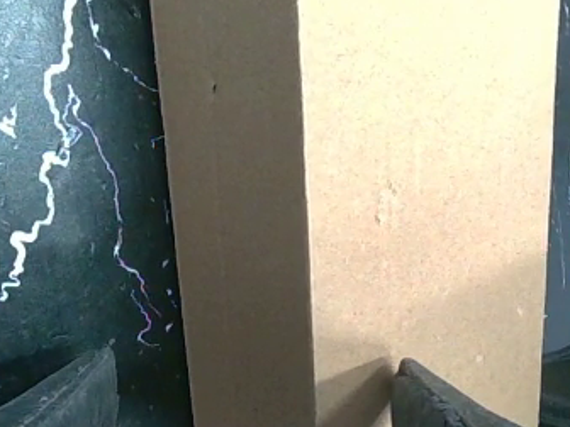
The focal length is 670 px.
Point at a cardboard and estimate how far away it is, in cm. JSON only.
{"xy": [355, 31], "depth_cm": 12.0}
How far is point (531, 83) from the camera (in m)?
0.159
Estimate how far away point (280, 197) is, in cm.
12.3
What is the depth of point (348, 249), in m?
0.125
